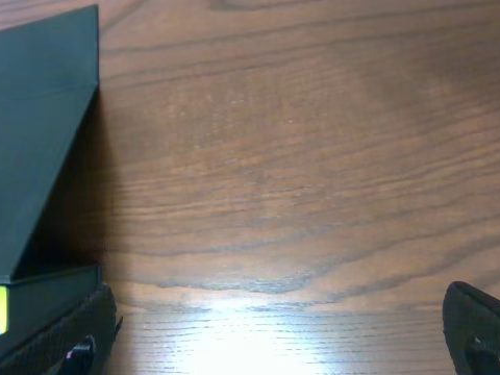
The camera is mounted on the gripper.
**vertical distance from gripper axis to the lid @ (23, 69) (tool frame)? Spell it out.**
four centimetres up

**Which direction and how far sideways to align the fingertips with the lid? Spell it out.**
twenty-six centimetres left

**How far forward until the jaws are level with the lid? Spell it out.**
twenty-eight centimetres

